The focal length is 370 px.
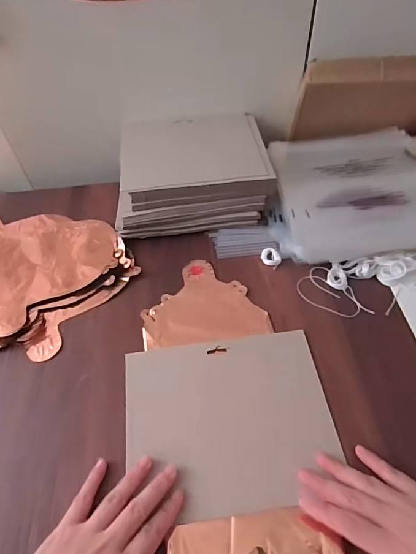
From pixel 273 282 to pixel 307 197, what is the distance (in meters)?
0.126

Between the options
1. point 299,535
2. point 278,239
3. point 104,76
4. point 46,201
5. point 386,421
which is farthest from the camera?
point 46,201

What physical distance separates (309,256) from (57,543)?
1.252 feet

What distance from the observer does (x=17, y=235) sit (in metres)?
0.547

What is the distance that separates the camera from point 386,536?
0.910 feet

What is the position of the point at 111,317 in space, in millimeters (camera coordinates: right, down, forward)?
(-116, 49, 449)

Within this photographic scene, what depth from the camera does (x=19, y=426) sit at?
378mm

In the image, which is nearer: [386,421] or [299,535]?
[299,535]

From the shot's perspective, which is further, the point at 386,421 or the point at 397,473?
the point at 386,421

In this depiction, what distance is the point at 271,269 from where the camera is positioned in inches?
19.08

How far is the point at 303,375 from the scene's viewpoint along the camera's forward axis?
392 millimetres

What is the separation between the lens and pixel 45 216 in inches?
22.74

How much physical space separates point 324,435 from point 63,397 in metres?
0.267

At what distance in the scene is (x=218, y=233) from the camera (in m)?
0.525

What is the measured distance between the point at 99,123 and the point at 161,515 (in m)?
0.535

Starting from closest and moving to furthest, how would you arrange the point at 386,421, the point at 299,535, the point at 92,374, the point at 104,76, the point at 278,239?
the point at 299,535 < the point at 386,421 < the point at 92,374 < the point at 278,239 < the point at 104,76

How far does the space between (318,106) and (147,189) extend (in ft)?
0.908

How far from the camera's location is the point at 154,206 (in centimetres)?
50.7

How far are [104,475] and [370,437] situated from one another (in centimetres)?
24.8

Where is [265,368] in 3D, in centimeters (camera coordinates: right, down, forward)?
(6.1, 9.8, 40.0)

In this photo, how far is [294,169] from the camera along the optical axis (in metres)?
0.538

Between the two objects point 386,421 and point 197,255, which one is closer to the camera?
point 386,421

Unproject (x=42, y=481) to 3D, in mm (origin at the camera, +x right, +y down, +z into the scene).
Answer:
(-153, 189, 346)
